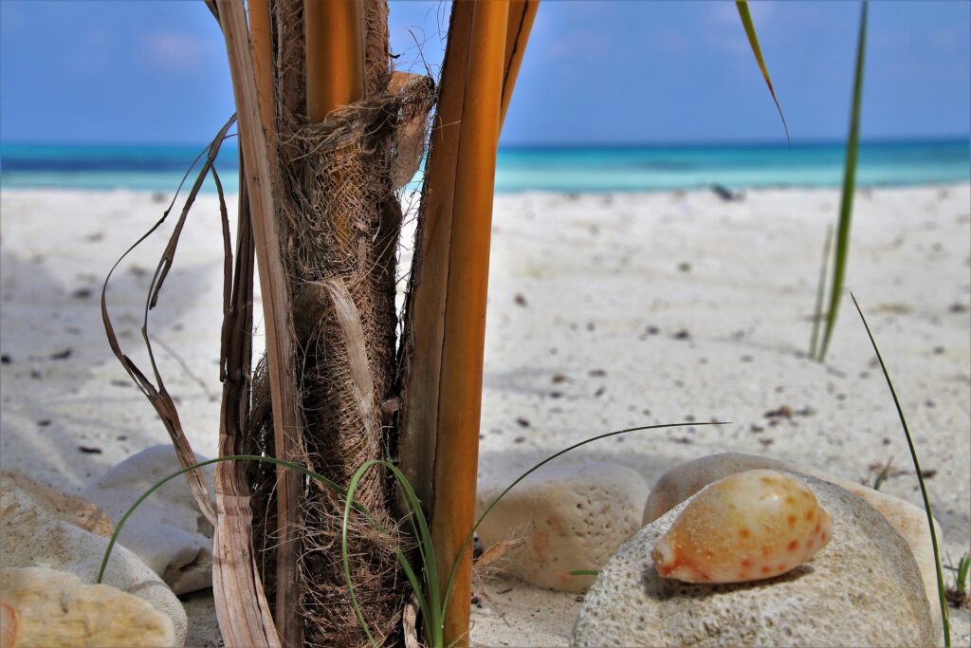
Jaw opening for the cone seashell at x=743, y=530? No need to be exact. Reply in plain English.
My estimate is 39mm.
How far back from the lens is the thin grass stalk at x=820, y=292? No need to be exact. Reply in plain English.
Looks like 1168mm.
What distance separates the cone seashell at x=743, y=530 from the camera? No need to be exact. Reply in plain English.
474mm, roughly.
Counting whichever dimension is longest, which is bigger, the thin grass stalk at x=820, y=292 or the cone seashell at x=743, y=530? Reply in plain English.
The thin grass stalk is bigger.
